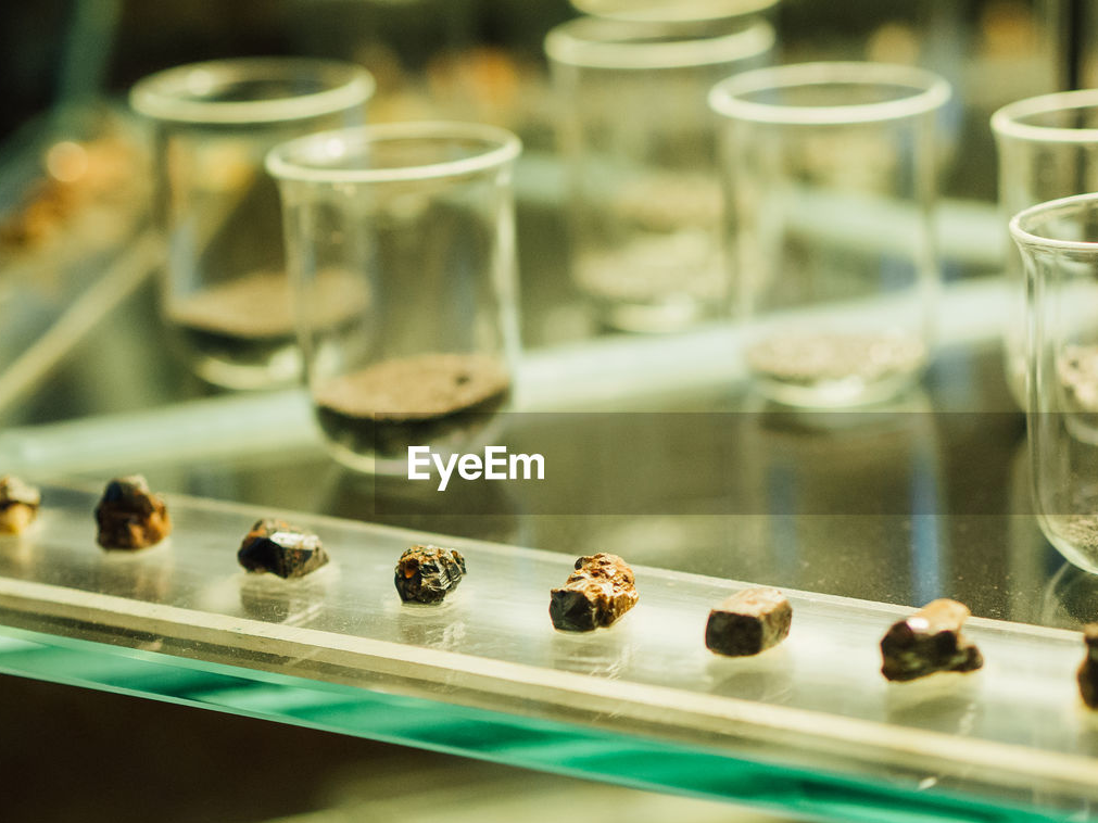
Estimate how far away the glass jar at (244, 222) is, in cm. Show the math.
Opposite edges: (250, 58), (250, 389)
True size ~ 6.2 cm
Apparent size = 389 - 58 = 331 px
Focal length ~ 3760 px
Distance = focal length * true size / apparent size = 3760 * 6.2 / 331 = 70.4 cm
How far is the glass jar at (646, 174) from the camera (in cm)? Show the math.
Opposite edges: (659, 23), (659, 332)
True size ~ 6.2 cm
Apparent size = 332 - 23 = 309 px
Distance = focal length * true size / apparent size = 3760 * 6.2 / 309 = 75.4 cm
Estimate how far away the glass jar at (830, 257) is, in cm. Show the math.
Opposite edges: (830, 62), (830, 408)
True size ~ 6.4 cm
Apparent size = 408 - 62 = 346 px
Distance = focal length * true size / apparent size = 3760 * 6.4 / 346 = 69.5 cm
